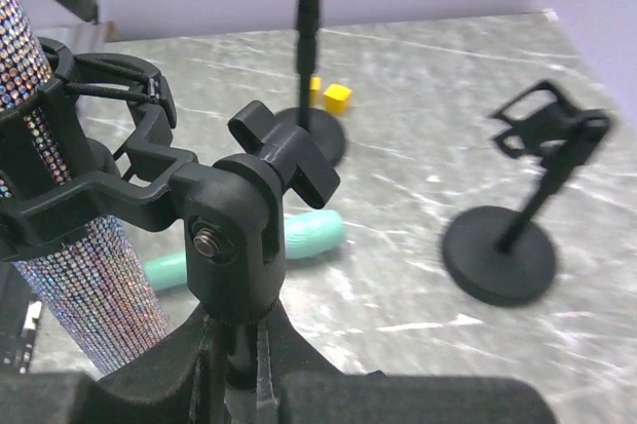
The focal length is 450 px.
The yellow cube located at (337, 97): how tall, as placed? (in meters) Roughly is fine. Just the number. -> 0.03
